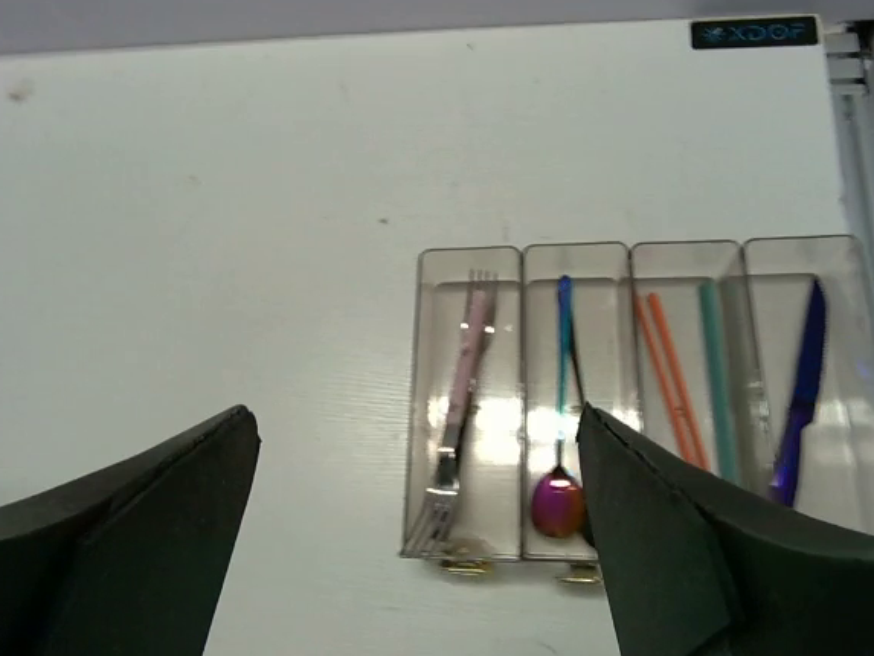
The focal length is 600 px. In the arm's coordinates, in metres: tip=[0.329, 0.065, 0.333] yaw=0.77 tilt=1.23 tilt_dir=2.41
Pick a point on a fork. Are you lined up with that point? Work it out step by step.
Fork: at (433, 524)
Going straight down, the gripper lands at: (506, 516)
Error right in the picture ≈ -0.048 m
Error up in the picture ≈ -0.008 m
Picture right, in the arm's axes = (cos(yaw), sin(yaw)) = (cos(0.77), sin(0.77)) = (0.718, 0.696)
Picture up, in the arm's axes = (-sin(yaw), cos(yaw)) = (-0.696, 0.718)
Move = error right × picture right + error up × picture up = -0.048 × (0.718, 0.696) + (-0.008) × (-0.696, 0.718) = (-0.029, -0.039) m
Target = tip + move = (0.329, 0.065) + (-0.029, -0.039) = (0.300, 0.026) m
Length of the move = √((-0.029)² + (-0.039)²) = 0.049 m
Lined up (within 0.02 m)? 0.049 ≥ 0.02, so no
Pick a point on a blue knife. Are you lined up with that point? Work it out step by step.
Blue knife: at (803, 405)
Going straight down, the gripper lands at: (506, 516)
Error right in the picture ≈ 0.222 m
Error up in the picture ≈ 0.079 m
Picture right, in the arm's axes = (cos(yaw), sin(yaw)) = (cos(0.77), sin(0.77)) = (0.718, 0.696)
Picture up, in the arm's axes = (-sin(yaw), cos(yaw)) = (-0.696, 0.718)
Move = error right × picture right + error up × picture up = 0.222 × (0.718, 0.696) + 0.079 × (-0.696, 0.718) = (0.104, 0.211) m
Target = tip + move = (0.329, 0.065) + (0.104, 0.211) = (0.433, 0.276) m
Length of the move = √(0.104² + 0.211²) = 0.235 m
Lined up (within 0.02 m)? 0.235 ≥ 0.02, so no
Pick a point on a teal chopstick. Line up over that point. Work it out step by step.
Teal chopstick: at (708, 290)
Going straight down, the gripper lands at: (506, 516)
Error right in the picture ≈ 0.166 m
Error up in the picture ≈ 0.174 m
Picture right, in the arm's axes = (cos(yaw), sin(yaw)) = (cos(0.77), sin(0.77)) = (0.718, 0.696)
Picture up, in the arm's axes = (-sin(yaw), cos(yaw)) = (-0.696, 0.718)
Move = error right × picture right + error up × picture up = 0.166 × (0.718, 0.696) + 0.174 × (-0.696, 0.718) = (-0.002, 0.240) m
Target = tip + move = (0.329, 0.065) + (-0.002, 0.240) = (0.327, 0.305) m
Length of the move = √((-0.002)² + 0.240²) = 0.240 m
Already lined up (within 0.02 m)? 0.240 ≥ 0.02, so no
